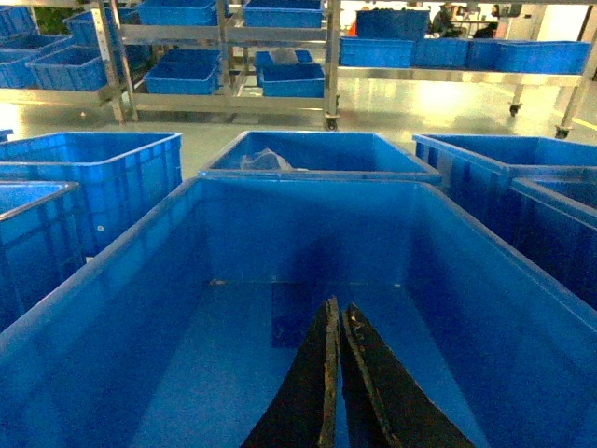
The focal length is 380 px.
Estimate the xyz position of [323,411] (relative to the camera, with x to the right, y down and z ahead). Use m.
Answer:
(0.003, 0.030, 0.063)

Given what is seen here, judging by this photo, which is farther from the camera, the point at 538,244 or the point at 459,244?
the point at 538,244

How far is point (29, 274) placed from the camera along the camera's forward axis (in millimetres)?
389

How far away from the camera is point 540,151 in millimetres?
957

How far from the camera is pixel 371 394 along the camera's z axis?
0.223ft

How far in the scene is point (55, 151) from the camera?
2.987 feet

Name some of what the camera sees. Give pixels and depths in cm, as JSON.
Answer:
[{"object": "blue bin", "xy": [140, 280], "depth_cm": 31.6}]

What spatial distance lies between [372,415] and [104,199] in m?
0.628

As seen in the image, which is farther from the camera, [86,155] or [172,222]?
[86,155]

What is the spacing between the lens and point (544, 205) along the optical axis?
0.465 meters

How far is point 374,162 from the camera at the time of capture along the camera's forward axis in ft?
3.061

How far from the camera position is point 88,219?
1.961 feet

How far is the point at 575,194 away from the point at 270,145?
65.7cm

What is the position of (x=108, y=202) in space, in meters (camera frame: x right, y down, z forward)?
(-0.320, -0.049, 0.602)

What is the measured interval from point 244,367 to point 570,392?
291 millimetres

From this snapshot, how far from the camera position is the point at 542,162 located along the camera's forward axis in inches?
37.26

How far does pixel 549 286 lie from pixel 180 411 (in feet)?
1.054

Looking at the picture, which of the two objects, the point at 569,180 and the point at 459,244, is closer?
the point at 459,244
